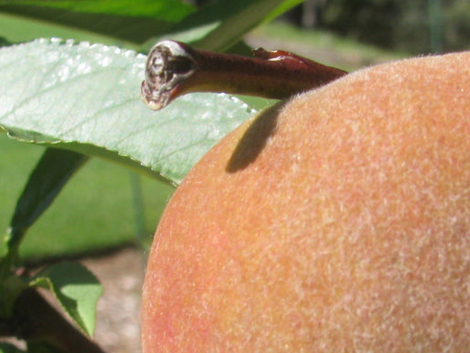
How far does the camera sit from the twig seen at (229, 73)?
6.2 inches
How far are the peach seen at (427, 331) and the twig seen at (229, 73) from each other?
1.4 inches
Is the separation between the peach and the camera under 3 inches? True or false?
false
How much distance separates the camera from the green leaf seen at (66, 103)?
7.3 inches
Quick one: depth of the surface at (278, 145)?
6.3 inches
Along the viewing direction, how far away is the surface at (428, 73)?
6.5 inches
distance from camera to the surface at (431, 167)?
6.1 inches
